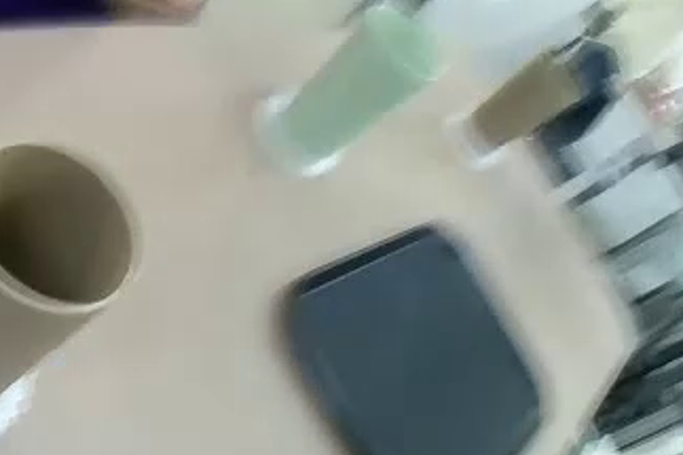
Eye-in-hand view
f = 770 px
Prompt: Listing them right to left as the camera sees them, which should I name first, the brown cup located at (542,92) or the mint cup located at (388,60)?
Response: the brown cup

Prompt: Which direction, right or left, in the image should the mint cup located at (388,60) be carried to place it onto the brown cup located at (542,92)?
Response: right

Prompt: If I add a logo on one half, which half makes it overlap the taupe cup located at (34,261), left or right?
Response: left

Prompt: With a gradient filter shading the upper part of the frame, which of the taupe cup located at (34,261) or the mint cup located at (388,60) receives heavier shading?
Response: the mint cup

